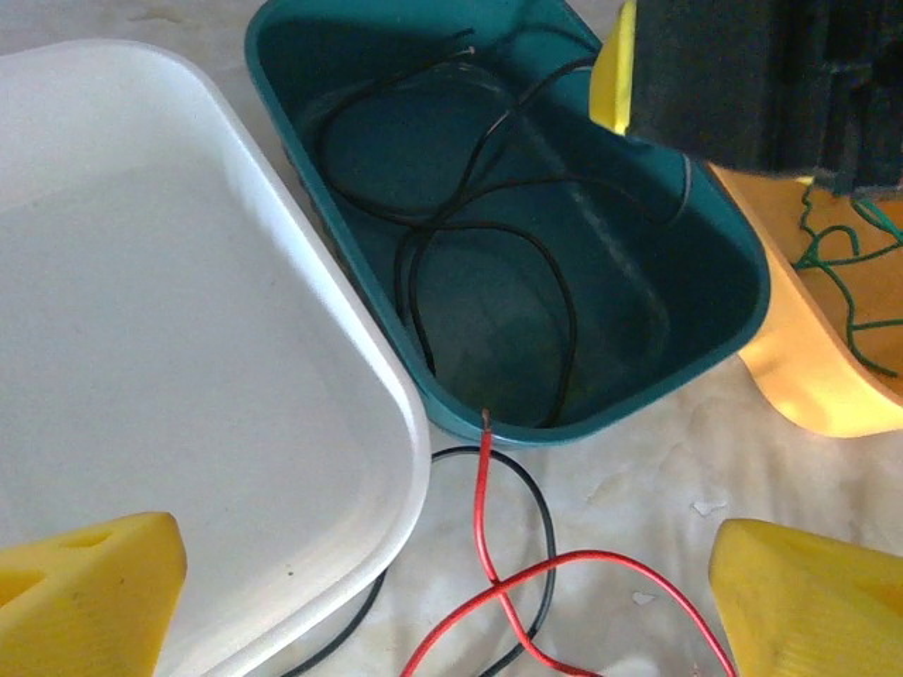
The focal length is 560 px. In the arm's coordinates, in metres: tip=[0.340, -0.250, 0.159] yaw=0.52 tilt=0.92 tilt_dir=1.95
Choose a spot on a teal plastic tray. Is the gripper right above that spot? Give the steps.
Teal plastic tray: at (669, 299)
Where the gripper would land: (380, 583)
Offset right in the image ≈ 0.136 m
Offset up in the image ≈ 0.131 m
Image right, in the arm's axes = (cos(yaw), sin(yaw)) = (cos(0.52), sin(0.52)) = (0.868, 0.497)
Image up, in the arm's axes = (-sin(yaw), cos(yaw)) = (-0.497, 0.868)
Move = offset right × image right + offset up × image up = 0.136 × (0.868, 0.497) + 0.131 × (-0.497, 0.868) = (0.053, 0.181) m
New position = tip + move = (0.340, -0.250) + (0.053, 0.181) = (0.393, -0.069) m
Length of the move = √(0.053² + 0.181²) = 0.189 m
Lined up (within 0.02 m)? 0.189 ≥ 0.02, so no
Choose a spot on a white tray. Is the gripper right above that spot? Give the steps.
White tray: at (199, 373)
Where the gripper would land: (380, 583)
Offset right in the image ≈ -0.084 m
Offset up in the image ≈ 0.084 m
Image right, in the arm's axes = (cos(yaw), sin(yaw)) = (cos(0.52), sin(0.52)) = (0.868, 0.497)
Image up, in the arm's axes = (-sin(yaw), cos(yaw)) = (-0.497, 0.868)
Move = offset right × image right + offset up × image up = -0.084 × (0.868, 0.497) + 0.084 × (-0.497, 0.868) = (-0.115, 0.031) m
New position = tip + move = (0.340, -0.250) + (-0.115, 0.031) = (0.225, -0.219) m
Length of the move = √((-0.115)² + 0.031²) = 0.119 m
Lined up (within 0.02 m)? 0.119 ≥ 0.02, so no
